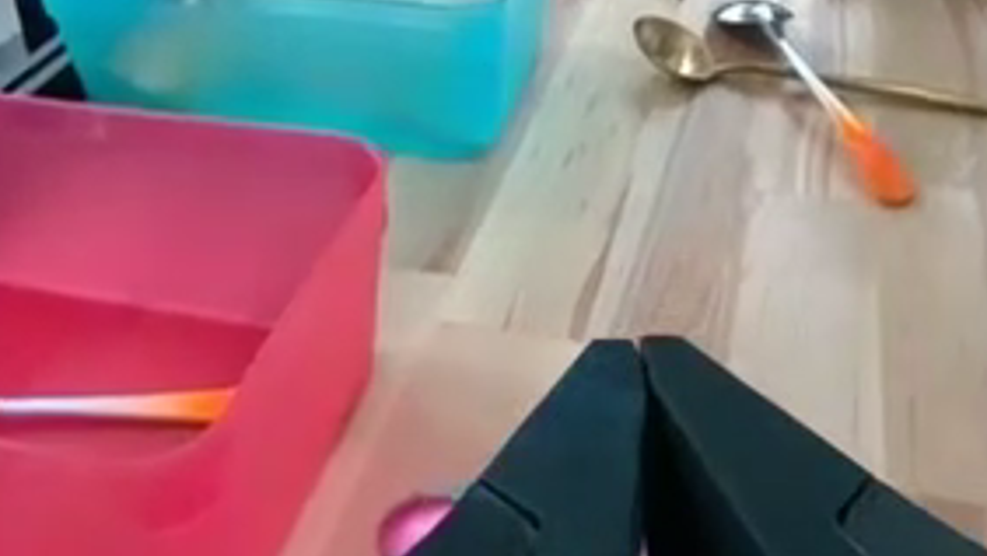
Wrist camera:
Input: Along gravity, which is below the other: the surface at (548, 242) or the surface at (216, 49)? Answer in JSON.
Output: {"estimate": "surface at (548, 242)"}
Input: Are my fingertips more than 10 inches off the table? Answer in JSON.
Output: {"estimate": false}
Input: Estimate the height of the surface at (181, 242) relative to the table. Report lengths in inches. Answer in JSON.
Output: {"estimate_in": 1.1}
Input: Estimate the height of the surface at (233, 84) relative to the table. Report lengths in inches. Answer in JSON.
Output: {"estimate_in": 0.8}
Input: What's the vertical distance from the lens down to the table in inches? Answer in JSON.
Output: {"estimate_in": 8.9}
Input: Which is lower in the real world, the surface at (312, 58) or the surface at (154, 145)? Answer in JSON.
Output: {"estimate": "surface at (312, 58)"}
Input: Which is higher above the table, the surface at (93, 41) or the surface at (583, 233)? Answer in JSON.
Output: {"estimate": "surface at (93, 41)"}
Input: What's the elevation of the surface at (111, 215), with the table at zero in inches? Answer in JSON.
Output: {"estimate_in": 1.3}
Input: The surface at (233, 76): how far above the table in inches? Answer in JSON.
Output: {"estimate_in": 0.9}
